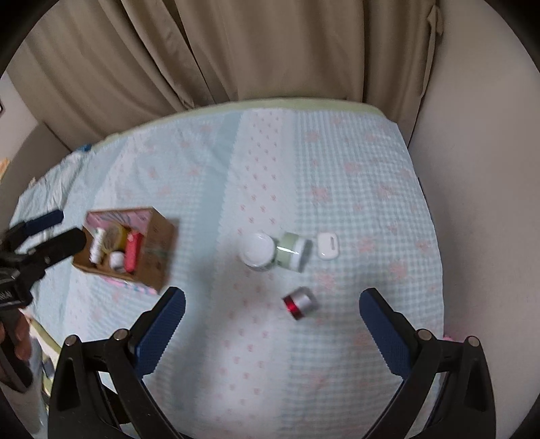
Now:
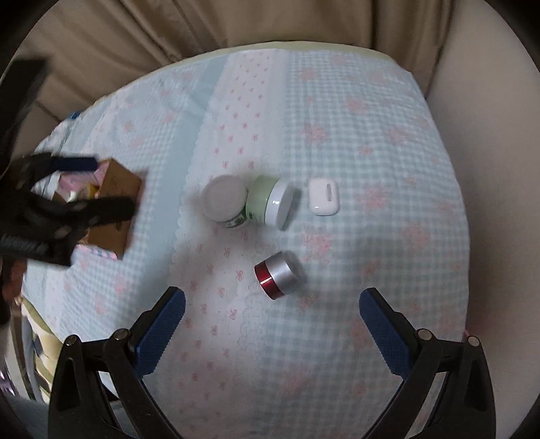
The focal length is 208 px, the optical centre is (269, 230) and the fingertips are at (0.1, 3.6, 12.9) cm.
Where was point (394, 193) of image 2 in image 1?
[379, 239]
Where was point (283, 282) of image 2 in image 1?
[304, 307]
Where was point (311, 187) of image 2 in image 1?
[319, 240]
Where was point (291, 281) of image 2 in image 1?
[310, 306]
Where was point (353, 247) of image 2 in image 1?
[350, 281]
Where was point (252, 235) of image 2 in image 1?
[276, 276]
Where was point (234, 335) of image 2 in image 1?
[266, 350]
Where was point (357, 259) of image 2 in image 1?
[354, 289]
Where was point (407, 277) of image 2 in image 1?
[391, 299]
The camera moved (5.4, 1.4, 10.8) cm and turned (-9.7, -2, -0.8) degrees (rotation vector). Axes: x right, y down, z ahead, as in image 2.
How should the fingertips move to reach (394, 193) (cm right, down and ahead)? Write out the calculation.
Match in image 1: (379, 239)
Lens distortion: too large to triangulate
Depth: about 28.2 cm
Right of the camera: about 19.7 cm
Down from the camera: about -5.8 cm
From the fingertips = (right, down, depth) - fingertips = (19.7, -5.8, 28.2) - (0.1, 3.6, 12.9) = (19.6, -9.4, 15.3) cm
Between the fingers? no
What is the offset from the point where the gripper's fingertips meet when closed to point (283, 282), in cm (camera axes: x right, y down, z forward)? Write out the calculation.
Match in image 1: (304, 307)
Lens distortion: too large to triangulate
Depth: about 23.7 cm
Right of the camera: about 1.6 cm
Down from the camera: about 6.1 cm
From the fingertips = (right, down, depth) - fingertips = (1.6, 6.1, 23.7) - (0.1, 3.6, 12.9) = (1.5, 2.5, 10.8) cm
Between the fingers? no
